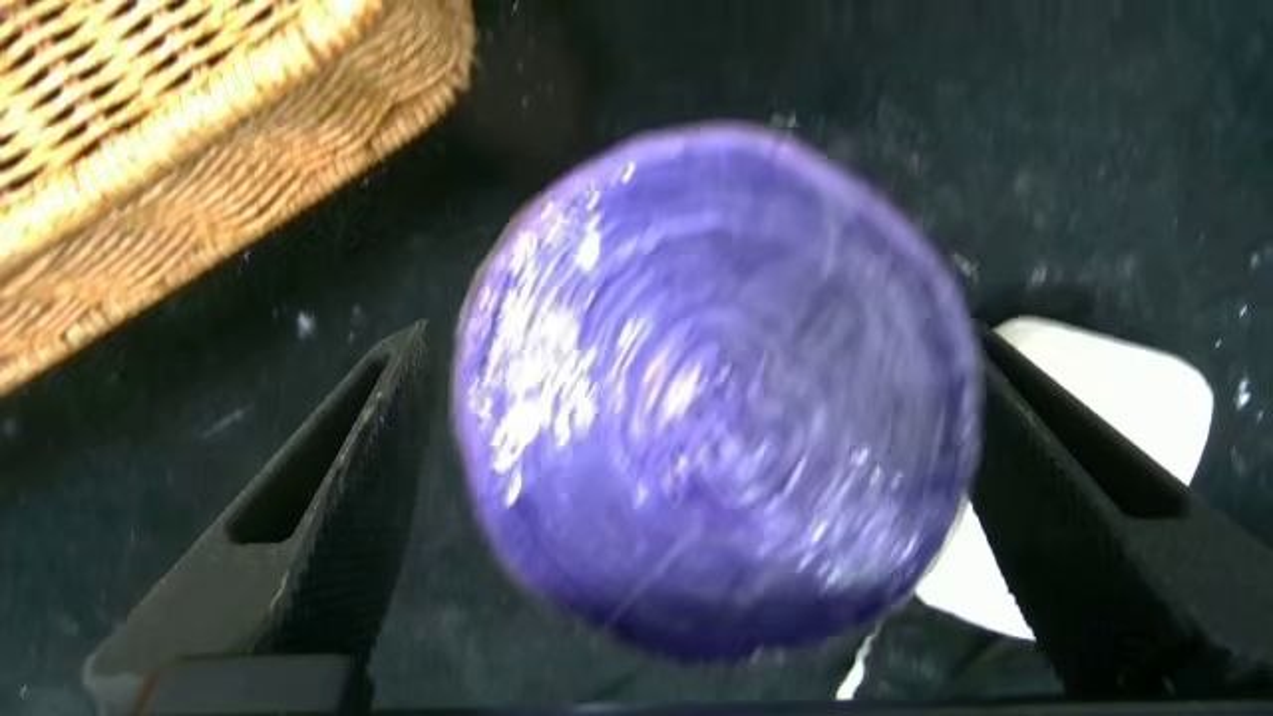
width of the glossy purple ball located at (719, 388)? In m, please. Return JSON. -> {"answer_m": 0.060}
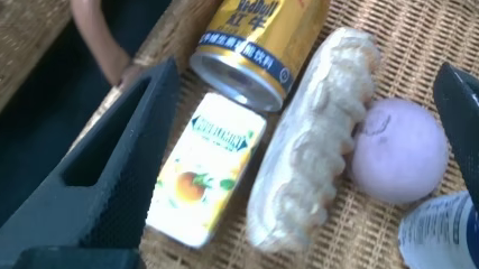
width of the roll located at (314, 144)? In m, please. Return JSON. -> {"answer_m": 0.043}
